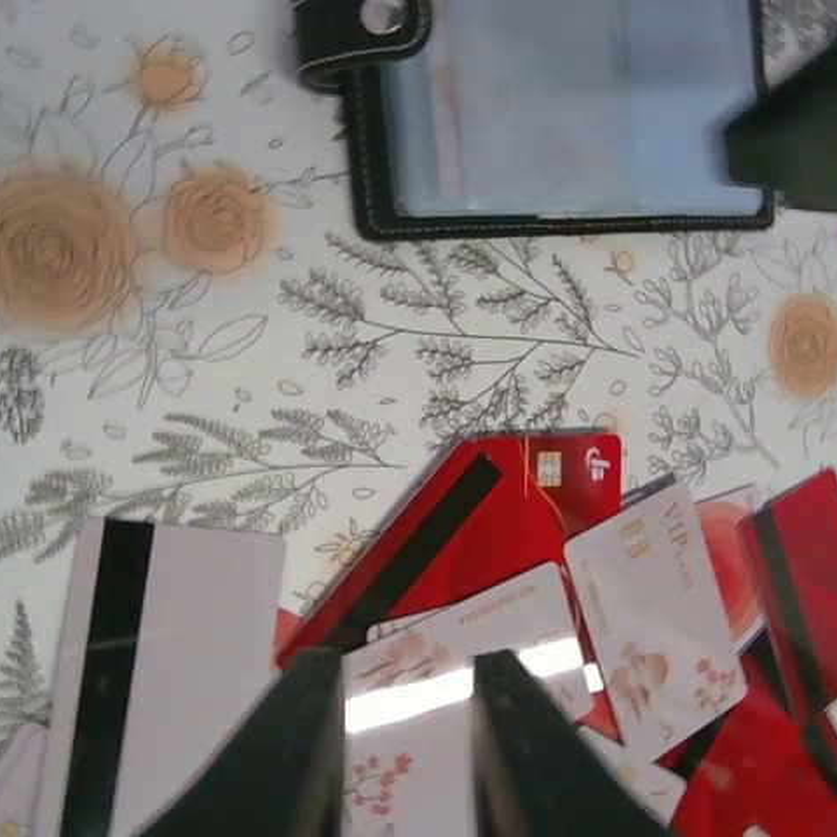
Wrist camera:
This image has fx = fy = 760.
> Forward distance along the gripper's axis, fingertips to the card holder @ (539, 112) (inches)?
~6.5 in.
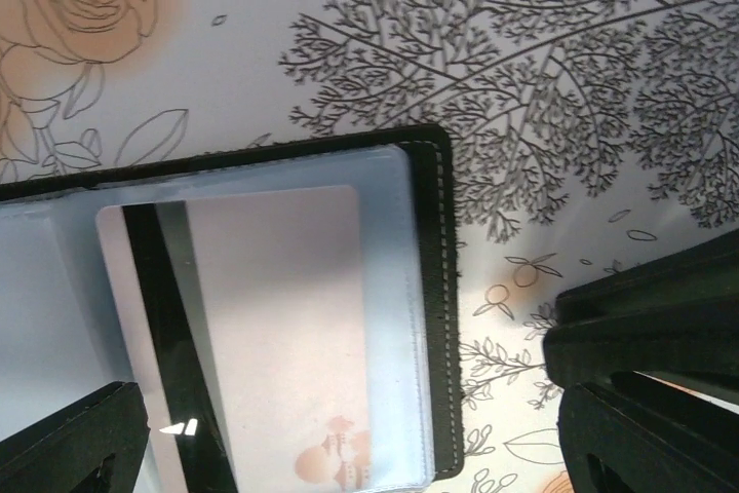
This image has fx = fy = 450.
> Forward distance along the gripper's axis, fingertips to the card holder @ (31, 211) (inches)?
~0.7 in.
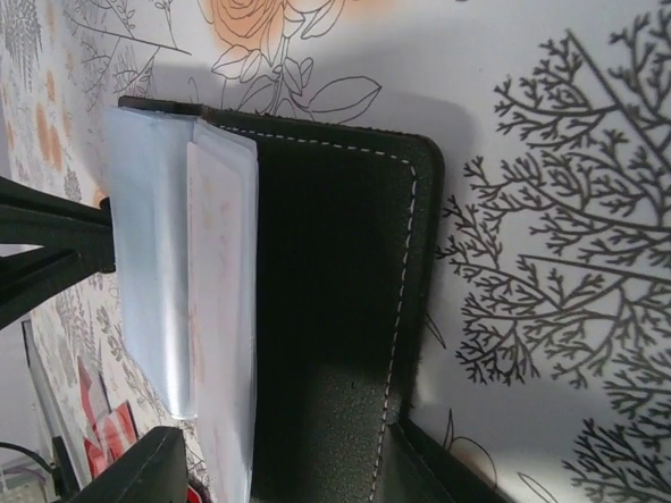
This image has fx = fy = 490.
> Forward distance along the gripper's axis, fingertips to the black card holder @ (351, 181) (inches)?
~0.7 in.
